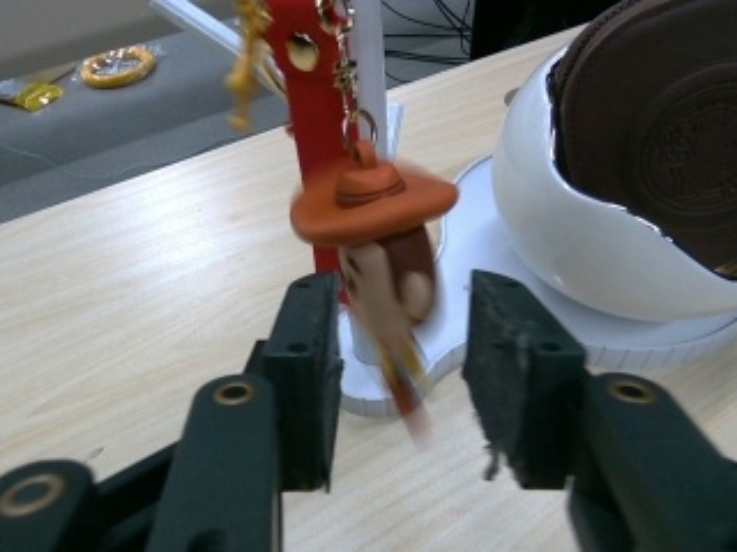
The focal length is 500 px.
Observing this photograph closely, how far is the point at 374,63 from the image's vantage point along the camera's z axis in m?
0.12

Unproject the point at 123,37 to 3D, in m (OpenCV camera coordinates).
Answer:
(-0.637, -0.619, 1.282)

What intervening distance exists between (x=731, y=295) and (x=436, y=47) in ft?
6.35

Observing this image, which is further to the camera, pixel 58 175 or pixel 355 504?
pixel 58 175

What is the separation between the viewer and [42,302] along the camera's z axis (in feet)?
0.93

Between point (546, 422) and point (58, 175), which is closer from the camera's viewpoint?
point (546, 422)

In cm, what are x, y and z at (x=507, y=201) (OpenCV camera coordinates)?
(5.8, -3.1, 20.8)

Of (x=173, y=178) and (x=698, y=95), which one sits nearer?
(x=698, y=95)

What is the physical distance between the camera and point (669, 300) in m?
0.19

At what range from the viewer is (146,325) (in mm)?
266

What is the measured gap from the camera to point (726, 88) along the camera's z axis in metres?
0.17

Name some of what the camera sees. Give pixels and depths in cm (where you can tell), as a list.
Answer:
- red strap [307, 118]
- white post [371, 56]: 12.3 cm
- pale wooden tabletop [72, 302]: 28.1 cm
- small figure charm [390, 244]: 9.7 cm
- white bowl-shaped holder [576, 231]: 18.4 cm

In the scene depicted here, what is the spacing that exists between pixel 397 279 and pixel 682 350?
0.620ft

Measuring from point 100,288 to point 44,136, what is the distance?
5.750ft

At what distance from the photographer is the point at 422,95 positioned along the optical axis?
1.355ft

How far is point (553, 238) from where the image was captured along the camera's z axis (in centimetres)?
19.3

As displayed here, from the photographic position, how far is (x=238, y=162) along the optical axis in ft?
1.20

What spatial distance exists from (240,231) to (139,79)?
1.96 meters
